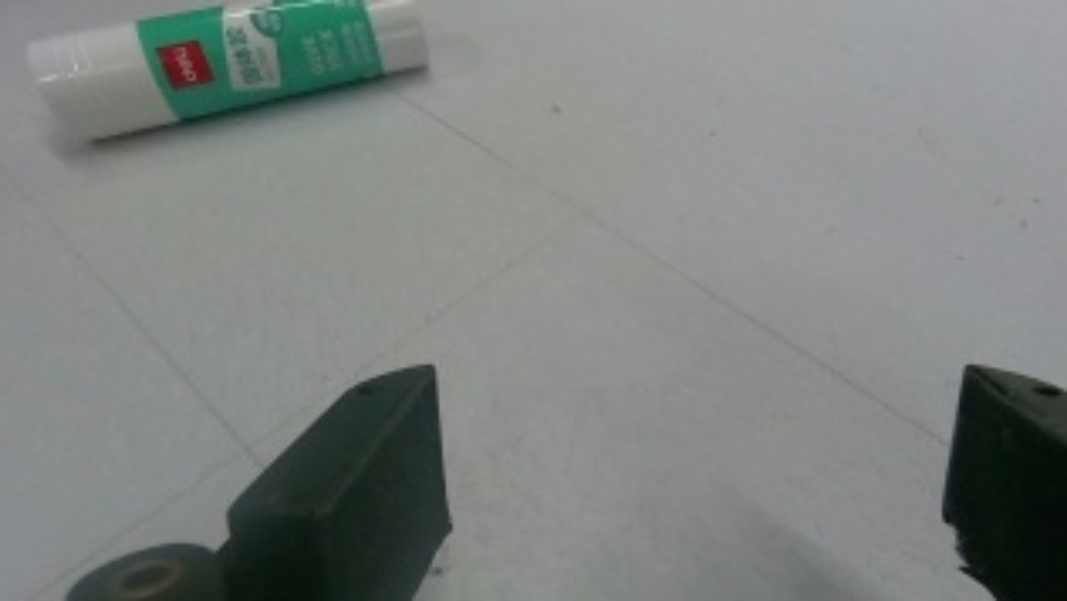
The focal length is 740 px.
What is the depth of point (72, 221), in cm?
18.1
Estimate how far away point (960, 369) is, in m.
0.156
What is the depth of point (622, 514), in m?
0.136
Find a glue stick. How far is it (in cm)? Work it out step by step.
Position in the image: (157, 72)
Edges: (42, 94), (416, 19)
Apparent size = √((416 - 42)² + (94 - 19)²) = 381 px
Actual size ≈ 9.6 cm
Distance from the camera = focal length × actual size / apparent size = 740 × 9.6 / 381 = 18.6 cm
